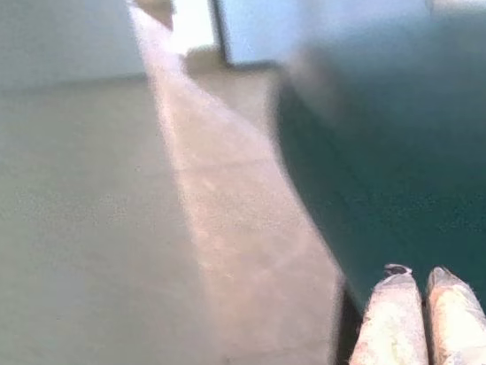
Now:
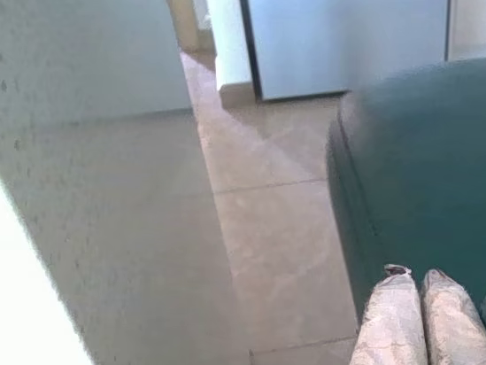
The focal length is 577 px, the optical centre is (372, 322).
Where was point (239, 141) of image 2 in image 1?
[203, 111]
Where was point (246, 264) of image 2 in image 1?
[216, 254]
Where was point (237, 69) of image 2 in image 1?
[199, 28]
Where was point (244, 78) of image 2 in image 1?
[208, 39]
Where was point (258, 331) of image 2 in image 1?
[233, 333]
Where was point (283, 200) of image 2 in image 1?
[255, 181]
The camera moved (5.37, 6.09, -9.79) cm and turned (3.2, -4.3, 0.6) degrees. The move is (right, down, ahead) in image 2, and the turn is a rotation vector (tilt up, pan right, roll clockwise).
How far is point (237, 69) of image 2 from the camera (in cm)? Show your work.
Same point in image 1: (199, 28)
Lens distortion: small
Without the rotation = (199, 28) rotated by (-3.2, 4.3, -0.6) degrees = (246, 74)
Parallax in x = 246 - 237 = 9 px, too small to triangulate
Depth by eye ≈ 187.6 cm
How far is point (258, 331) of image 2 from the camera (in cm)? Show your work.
Same point in image 1: (233, 333)
Lens distortion: small
Without the rotation = (233, 333) rotated by (-3.2, 4.3, -0.6) degrees = (278, 366)
Parallax in y = 366 - 331 = 35 px
Pixels from centre = 366 - 322 = 44 px
Depth = (focal length · move down - pixels from centre · move ahead) / parallax = (577 · 6.09 - 44 · (-9.79)) / 35 = (3513.93 - (-430.76)) / 35 = 3944.69 / 35 = 112.7 cm
